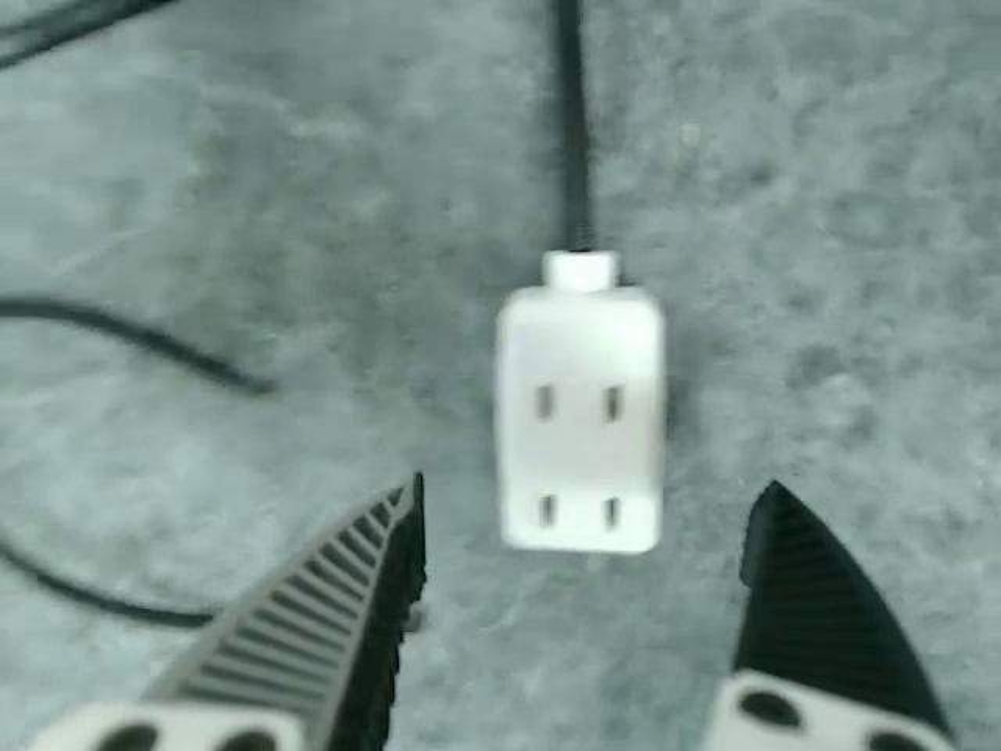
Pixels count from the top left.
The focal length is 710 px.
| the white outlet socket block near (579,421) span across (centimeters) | 3.4 |
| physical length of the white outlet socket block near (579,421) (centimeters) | 6.4 |
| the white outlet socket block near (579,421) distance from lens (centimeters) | 14.4 |
